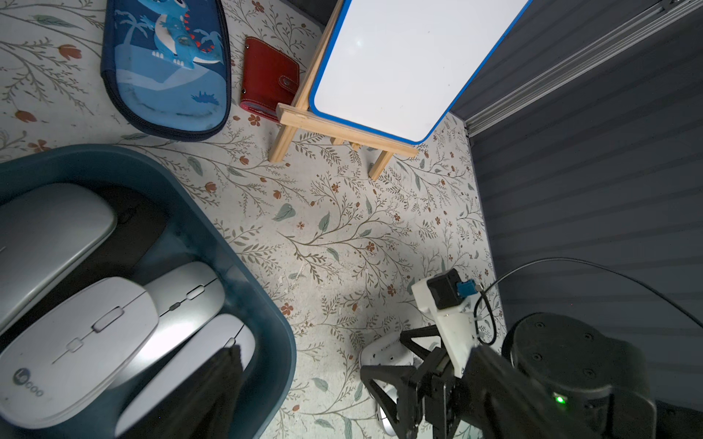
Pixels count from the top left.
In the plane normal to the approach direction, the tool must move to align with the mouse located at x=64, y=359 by 182 millimetres to the left and 56 millimetres down.
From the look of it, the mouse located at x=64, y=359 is 156 millimetres from the camera.
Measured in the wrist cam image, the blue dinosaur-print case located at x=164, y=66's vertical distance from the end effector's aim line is 105 millimetres up.
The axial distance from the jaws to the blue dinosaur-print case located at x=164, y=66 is 227 millimetres.
